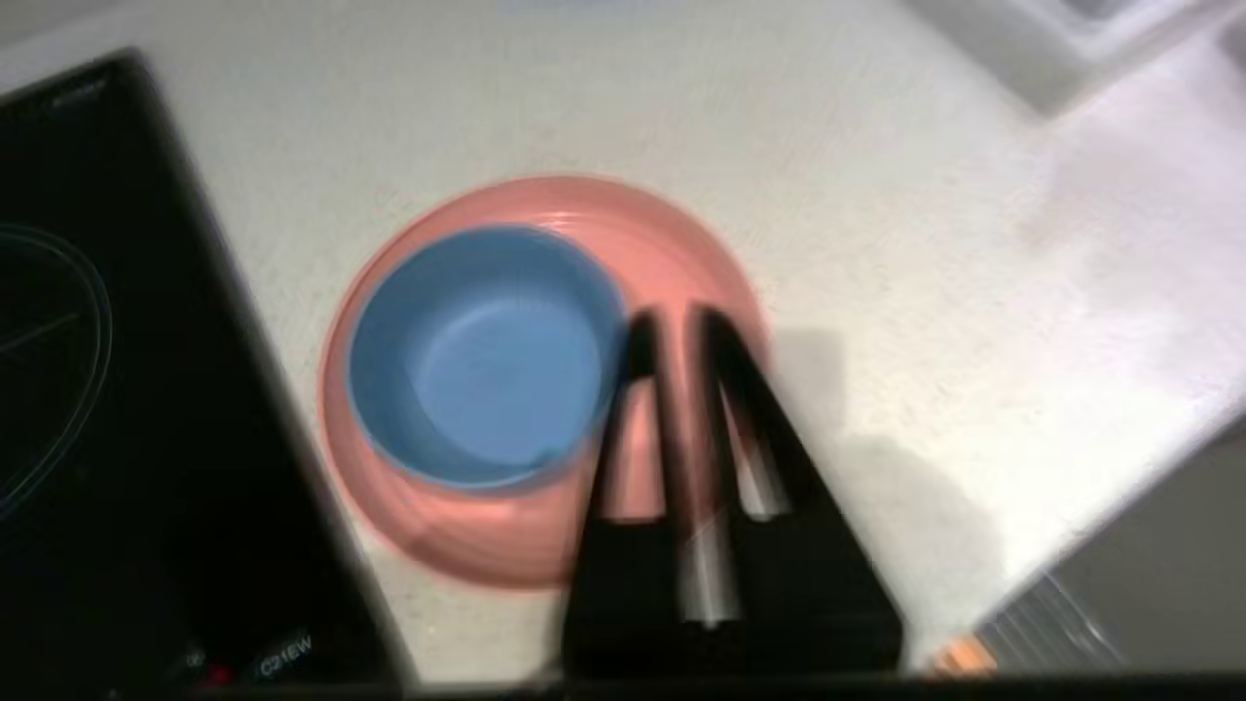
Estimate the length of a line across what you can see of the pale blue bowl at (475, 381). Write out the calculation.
Actual size: about 12.4 cm
Opposite edges: (438, 483), (531, 228)
Size in the image = sqrt((531 - 438)^2 + (483 - 228)^2) = 271 px
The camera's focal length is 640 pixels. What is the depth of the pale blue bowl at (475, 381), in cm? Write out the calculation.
Distance from the camera = focal length * actual size / size in the image = 640 * 12.4 / 271 = 29.3 cm
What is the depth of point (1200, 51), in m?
0.37
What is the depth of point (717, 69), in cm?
37.8
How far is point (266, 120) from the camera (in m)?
0.38
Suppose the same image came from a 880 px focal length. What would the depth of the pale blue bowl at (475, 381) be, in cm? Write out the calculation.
Distance from the camera = focal length * actual size / size in the image = 880 * 12.4 / 271 = 40.3 cm
